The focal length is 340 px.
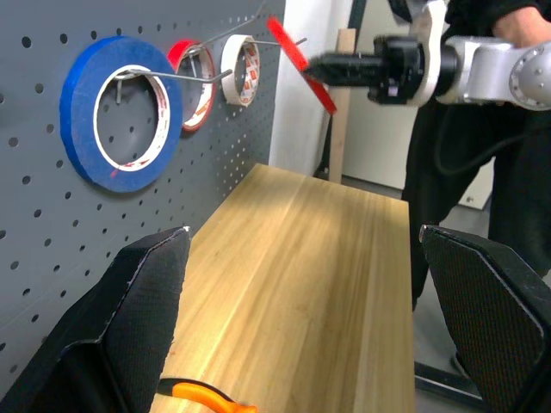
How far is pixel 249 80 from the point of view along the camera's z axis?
45.7 cm

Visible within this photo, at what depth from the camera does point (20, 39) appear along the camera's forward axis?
18.3cm

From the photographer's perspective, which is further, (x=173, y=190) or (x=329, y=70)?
(x=173, y=190)

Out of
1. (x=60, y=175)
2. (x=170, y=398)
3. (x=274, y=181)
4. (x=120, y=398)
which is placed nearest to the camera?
(x=120, y=398)

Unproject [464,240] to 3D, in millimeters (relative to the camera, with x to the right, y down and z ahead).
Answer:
(48, 8, 84)

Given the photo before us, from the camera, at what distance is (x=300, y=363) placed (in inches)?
12.48

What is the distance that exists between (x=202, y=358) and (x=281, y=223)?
231 millimetres

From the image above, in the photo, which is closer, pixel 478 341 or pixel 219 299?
pixel 478 341

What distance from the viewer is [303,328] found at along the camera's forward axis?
1.146 ft

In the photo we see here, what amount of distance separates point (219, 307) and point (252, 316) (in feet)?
0.118

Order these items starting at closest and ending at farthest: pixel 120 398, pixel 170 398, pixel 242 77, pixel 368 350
pixel 120 398, pixel 170 398, pixel 368 350, pixel 242 77

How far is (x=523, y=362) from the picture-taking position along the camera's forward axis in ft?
0.200

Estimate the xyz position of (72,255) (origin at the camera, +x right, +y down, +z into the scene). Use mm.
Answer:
(-159, 38, 266)

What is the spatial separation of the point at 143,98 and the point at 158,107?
1.5 cm

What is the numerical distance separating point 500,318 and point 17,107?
241 mm

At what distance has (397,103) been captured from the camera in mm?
326

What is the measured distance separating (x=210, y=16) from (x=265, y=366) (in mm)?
356

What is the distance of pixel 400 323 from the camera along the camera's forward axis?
1.216ft

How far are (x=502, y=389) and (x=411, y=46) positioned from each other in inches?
11.76

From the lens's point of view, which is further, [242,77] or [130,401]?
[242,77]

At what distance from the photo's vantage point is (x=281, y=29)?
0.995ft

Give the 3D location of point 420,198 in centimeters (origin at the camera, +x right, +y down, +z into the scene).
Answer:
(37.4, -2.5, 84.7)

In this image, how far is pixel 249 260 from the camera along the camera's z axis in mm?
420
